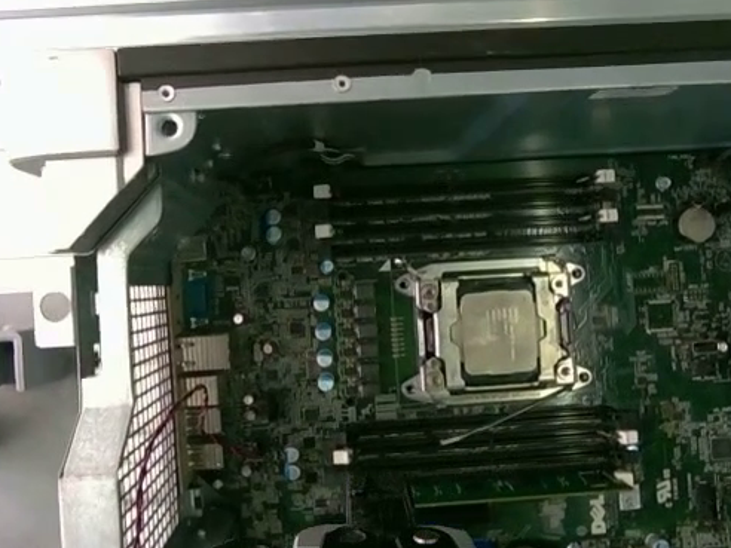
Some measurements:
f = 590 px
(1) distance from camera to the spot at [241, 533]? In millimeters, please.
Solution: About 309 mm
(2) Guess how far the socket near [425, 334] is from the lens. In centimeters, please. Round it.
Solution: About 31 cm
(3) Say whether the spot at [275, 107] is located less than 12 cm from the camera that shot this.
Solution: No
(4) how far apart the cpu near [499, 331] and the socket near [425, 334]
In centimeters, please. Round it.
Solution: About 4 cm
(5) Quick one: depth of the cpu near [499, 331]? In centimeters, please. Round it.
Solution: About 31 cm
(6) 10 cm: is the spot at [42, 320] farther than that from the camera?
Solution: Yes
